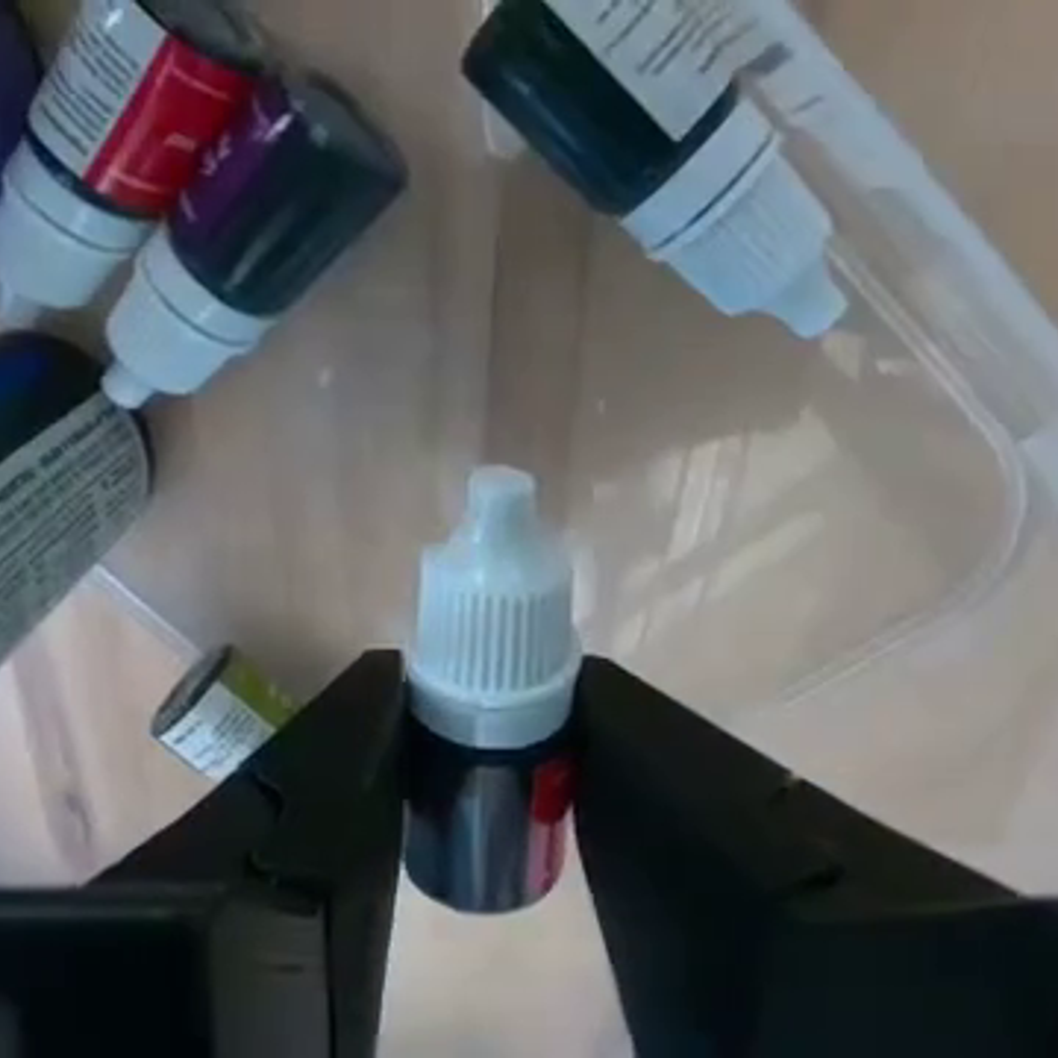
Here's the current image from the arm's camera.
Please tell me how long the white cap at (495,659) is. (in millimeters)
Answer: 26 millimeters
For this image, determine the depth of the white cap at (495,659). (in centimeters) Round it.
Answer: 9 centimeters
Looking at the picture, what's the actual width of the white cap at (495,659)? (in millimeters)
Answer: 14 millimeters
